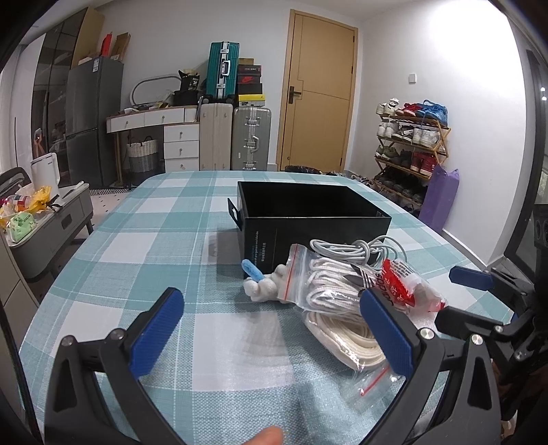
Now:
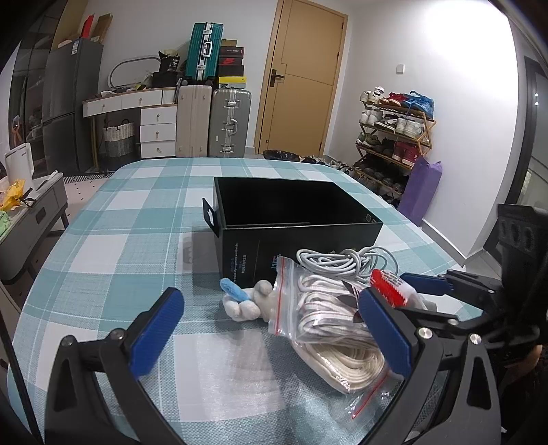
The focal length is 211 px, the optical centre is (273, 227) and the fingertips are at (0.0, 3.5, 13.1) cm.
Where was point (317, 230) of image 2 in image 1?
[329, 221]
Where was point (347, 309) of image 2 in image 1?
[353, 287]
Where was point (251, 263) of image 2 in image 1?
[270, 250]
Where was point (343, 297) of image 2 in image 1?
[350, 277]
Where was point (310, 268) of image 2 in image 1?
[321, 252]
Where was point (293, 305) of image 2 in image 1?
[302, 280]
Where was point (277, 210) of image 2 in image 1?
[293, 208]
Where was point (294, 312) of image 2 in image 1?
[302, 286]
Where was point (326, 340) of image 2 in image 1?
[333, 312]
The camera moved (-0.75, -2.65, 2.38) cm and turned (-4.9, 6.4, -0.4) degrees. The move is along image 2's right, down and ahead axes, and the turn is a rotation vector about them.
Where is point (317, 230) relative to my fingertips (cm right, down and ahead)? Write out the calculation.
Match in image 1: (329, 221)
Lens distortion: small
With the camera's turn undone = (329, 221) rotated by (4.9, -6.4, 0.4) degrees = (305, 203)
Disparity in y = 203 − 230 = -27 px
Pixels from centre = 203 − 227 = -24 px
Depth = (focal length × move down − pixels from centre × move ahead) ÷ disparity = (211 × (-2.65) − (-24) × 2.38) ÷ (-27) = (-559.15 − (-57.12)) ÷ (-27) = -502.03 ÷ (-27) = 18.6 cm
Right of the camera = (x − centre x) × depth ÷ focal length = (317 − 273) × 18.6 ÷ 211 = 3.9 cm
Down from the camera = (y − centre y) × depth ÷ focal length = (230 − 227) × 18.6 ÷ 211 = 0.3 cm
From the fingertips = (right, down, depth) − fingertips = (3.9, 0.3, 18.6) − (0.0, 3.5, 13.1) = (3.9, -3.2, 5.5) cm
Between the fingers? no
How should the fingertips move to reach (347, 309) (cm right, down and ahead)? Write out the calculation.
Match in image 1: (353, 287)
Lens distortion: too large to triangulate
Estimated depth ≈ 14.0 cm
Right of the camera ≈ 5.4 cm
Down from the camera ≈ 6.0 cm
From the fingertips = (right, down, depth) − fingertips = (5.4, 6.0, 14.0) − (0.0, 3.5, 13.1) = (5.4, 2.5, 0.9) cm
Between the fingers? no
